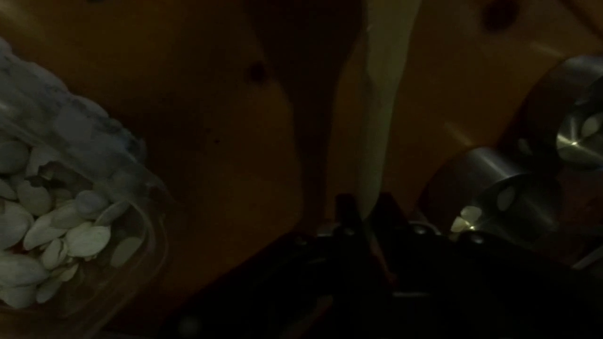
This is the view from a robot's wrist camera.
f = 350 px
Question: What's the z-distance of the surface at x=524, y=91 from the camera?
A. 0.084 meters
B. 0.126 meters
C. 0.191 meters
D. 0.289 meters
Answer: C.

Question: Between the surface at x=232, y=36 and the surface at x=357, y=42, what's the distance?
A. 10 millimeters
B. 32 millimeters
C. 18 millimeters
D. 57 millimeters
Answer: D.

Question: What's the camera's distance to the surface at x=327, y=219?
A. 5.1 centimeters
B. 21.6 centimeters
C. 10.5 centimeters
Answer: B.

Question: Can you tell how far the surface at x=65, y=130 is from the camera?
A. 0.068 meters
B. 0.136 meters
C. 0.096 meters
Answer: B.

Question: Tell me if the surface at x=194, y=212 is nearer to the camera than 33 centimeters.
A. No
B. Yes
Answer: B.

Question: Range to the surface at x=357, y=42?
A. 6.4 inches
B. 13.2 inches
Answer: A.

